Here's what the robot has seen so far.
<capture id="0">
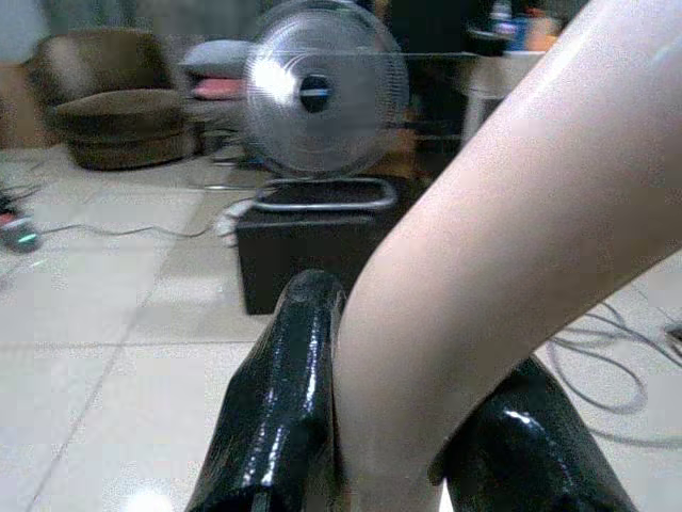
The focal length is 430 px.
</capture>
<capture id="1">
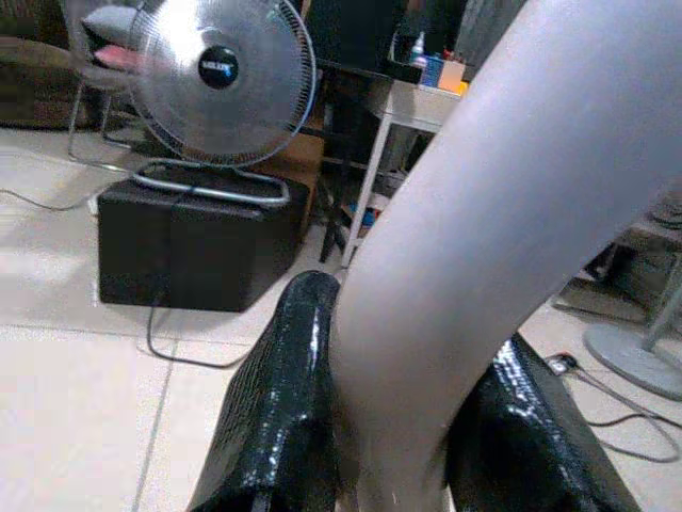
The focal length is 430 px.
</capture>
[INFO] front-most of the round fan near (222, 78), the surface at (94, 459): The surface at (94, 459).
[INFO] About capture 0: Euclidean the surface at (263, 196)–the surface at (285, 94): 277 mm.
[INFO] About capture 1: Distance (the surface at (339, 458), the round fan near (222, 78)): 1001 mm.
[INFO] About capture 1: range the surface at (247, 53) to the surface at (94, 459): 851 mm.
